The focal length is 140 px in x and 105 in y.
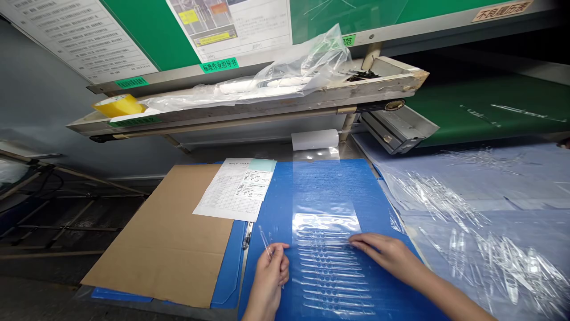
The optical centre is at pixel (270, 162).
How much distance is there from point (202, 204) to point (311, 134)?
49.0cm

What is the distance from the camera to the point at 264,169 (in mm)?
528

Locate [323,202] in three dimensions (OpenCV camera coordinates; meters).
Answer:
(0.151, 0.153, 0.401)

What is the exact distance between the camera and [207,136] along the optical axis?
694mm

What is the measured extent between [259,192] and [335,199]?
9.15 inches

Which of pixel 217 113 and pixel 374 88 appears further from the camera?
pixel 217 113

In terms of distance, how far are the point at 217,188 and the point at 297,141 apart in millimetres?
365

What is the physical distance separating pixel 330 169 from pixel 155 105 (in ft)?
1.63

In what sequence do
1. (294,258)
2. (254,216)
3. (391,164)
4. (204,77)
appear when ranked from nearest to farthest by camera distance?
(294,258) < (254,216) < (391,164) < (204,77)

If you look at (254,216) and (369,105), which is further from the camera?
(254,216)

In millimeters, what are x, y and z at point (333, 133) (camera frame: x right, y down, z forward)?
(223, -138, 502)

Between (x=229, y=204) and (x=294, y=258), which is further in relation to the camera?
(x=229, y=204)

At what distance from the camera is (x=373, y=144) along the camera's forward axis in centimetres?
53.0

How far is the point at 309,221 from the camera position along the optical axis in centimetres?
36.9

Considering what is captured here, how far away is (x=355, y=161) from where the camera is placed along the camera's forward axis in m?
0.49

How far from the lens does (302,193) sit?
43.1 cm

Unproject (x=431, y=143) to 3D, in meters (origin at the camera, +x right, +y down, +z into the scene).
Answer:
(0.516, -0.078, 0.451)

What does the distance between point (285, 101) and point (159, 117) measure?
28.0 centimetres

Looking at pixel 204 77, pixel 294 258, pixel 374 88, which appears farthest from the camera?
pixel 204 77

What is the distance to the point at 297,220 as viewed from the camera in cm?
37.7

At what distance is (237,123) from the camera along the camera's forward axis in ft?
1.08

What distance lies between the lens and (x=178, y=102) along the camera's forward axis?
254 millimetres

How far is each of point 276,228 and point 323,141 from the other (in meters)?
0.40
